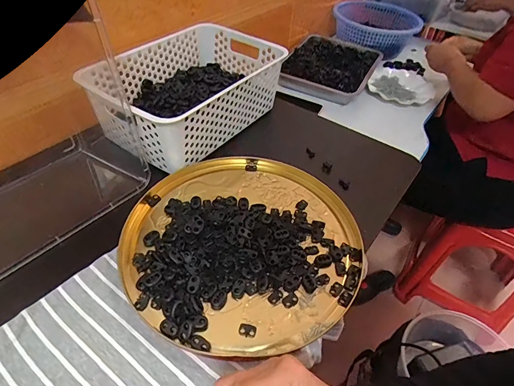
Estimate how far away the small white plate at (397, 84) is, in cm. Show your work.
Edge pixels: (369, 79), (434, 96)
Real size ~ 19.0 cm
Size in pixels = sqrt((434 - 369)**2 + (96 - 79)**2) = 67 px
Focal length ~ 350 px
Depth = focal length * real size / size in pixels = 350 * 19.0 / 67 = 99.3 cm
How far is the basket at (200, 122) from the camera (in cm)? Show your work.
Edge pixels: (100, 125), (288, 52)
Real size ~ 34.6 cm
Size in pixels = sqrt((288 - 100)**2 + (125 - 52)**2) = 202 px
Depth = focal length * real size / size in pixels = 350 * 34.6 / 202 = 60.0 cm
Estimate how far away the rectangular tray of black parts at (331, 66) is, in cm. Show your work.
Edge pixels: (282, 63), (364, 87)
Real size ~ 24.6 cm
Size in pixels = sqrt((364 - 282)**2 + (87 - 63)**2) = 85 px
Depth = focal length * real size / size in pixels = 350 * 24.6 / 85 = 101.3 cm
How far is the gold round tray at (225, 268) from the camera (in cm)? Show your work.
Edge pixels: (116, 256), (364, 256)
Real size ~ 31.6 cm
Size in pixels = 364 - 116 = 248 px
Depth = focal length * real size / size in pixels = 350 * 31.6 / 248 = 44.6 cm
